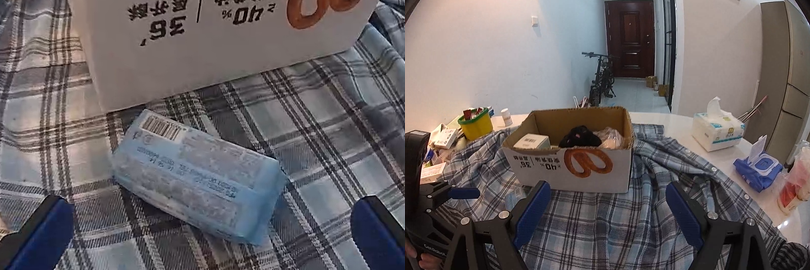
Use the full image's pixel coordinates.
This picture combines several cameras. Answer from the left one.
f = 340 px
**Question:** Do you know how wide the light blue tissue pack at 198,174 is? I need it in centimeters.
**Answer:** About 4.3 centimeters

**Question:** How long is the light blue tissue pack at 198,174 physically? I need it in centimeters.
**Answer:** About 8.2 centimeters

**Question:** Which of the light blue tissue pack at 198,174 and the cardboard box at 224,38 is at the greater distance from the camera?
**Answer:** The cardboard box

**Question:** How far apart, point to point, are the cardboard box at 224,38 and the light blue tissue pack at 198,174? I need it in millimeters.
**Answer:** About 80 millimeters

